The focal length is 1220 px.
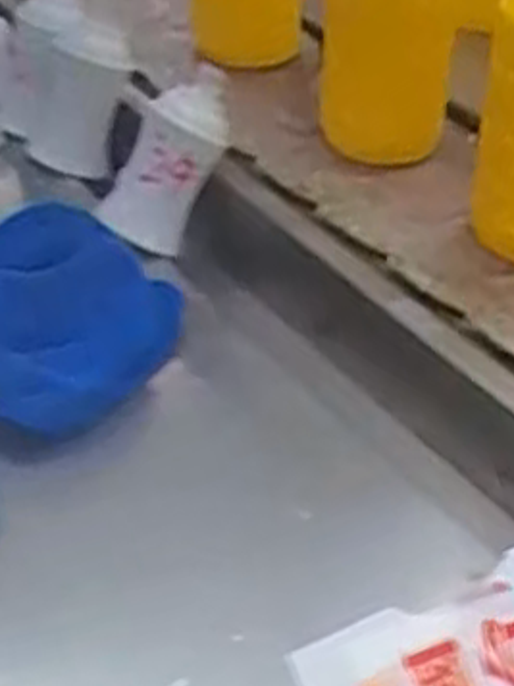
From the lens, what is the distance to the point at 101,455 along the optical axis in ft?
2.109

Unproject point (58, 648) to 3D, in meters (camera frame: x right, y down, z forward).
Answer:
(-0.093, 0.143, 0.570)

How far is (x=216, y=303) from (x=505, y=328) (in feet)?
0.595

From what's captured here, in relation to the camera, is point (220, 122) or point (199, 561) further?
point (220, 122)

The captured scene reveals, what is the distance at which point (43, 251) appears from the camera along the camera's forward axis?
70.1 cm

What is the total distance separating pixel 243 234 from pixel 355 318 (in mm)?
170

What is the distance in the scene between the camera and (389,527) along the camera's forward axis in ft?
2.123

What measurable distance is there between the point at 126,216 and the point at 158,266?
0.062m

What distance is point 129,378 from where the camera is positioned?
682mm

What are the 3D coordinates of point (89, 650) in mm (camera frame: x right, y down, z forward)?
(-80, 147, 580)

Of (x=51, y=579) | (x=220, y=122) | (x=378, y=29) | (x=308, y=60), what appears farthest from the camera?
(x=308, y=60)

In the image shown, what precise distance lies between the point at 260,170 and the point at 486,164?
18.6 centimetres

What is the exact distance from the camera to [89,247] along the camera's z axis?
71.0 centimetres

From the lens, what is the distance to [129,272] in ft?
2.381

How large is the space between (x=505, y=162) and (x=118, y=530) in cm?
36.5

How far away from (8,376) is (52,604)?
130mm

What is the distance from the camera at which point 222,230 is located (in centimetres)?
87.7

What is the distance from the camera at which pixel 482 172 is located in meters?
0.800

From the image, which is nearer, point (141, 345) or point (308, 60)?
point (141, 345)

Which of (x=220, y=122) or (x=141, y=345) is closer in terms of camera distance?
(x=141, y=345)

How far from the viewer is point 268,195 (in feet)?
2.874

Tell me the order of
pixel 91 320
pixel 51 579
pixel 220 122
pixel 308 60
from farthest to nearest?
pixel 308 60, pixel 220 122, pixel 91 320, pixel 51 579

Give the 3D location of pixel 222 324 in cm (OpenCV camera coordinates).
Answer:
(-2.0, -1.0, 75.0)
